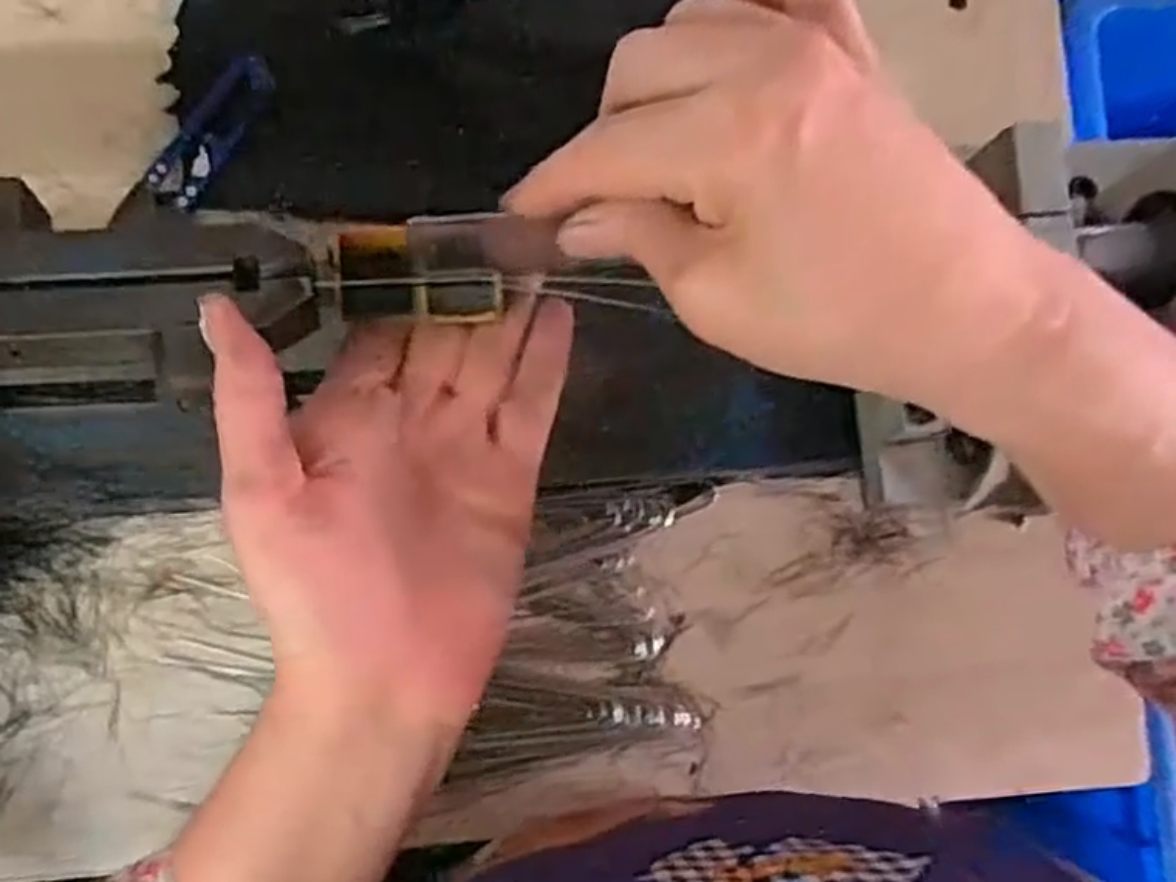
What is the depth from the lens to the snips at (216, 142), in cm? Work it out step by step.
Edge pixels: (260, 58), (159, 205)
True span across the view ≈ 8.5 cm
Span in the image = √((260 - 159)² + (205 - 58)²) = 178 px
Focal length ≈ 940 px
Distance from the camera = focal length · true span / span in the image = 940 · 8.5 / 178 = 44.9 cm
